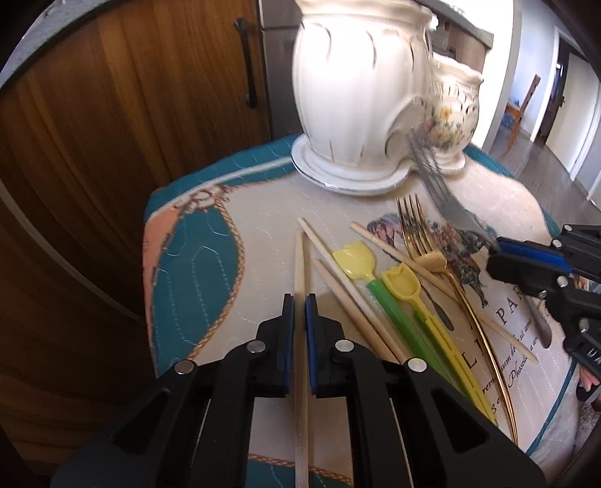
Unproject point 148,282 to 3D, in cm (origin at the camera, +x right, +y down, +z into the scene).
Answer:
(-11.0, 2.7, 14.4)

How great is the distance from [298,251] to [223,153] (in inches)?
11.32

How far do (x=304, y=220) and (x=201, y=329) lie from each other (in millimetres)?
100

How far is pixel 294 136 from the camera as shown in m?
0.23

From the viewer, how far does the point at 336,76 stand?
0.10m

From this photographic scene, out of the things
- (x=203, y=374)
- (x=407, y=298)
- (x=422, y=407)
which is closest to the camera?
(x=422, y=407)

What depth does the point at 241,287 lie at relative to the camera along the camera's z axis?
0.14m

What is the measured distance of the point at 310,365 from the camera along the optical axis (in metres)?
0.07

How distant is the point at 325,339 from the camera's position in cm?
8.5

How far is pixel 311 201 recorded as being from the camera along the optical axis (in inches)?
6.95

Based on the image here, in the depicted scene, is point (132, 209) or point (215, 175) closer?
point (215, 175)

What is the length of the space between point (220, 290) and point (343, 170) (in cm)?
11.7

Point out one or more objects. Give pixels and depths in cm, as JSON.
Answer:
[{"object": "pale wooden chopstick", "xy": [301, 375], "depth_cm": 10.5}]

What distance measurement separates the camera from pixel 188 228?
0.16 metres

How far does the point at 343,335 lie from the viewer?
0.09 meters

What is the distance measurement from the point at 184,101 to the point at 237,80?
8.3 centimetres

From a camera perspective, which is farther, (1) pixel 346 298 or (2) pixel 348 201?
(2) pixel 348 201

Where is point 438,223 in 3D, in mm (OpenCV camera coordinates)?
(115, -18, 162)
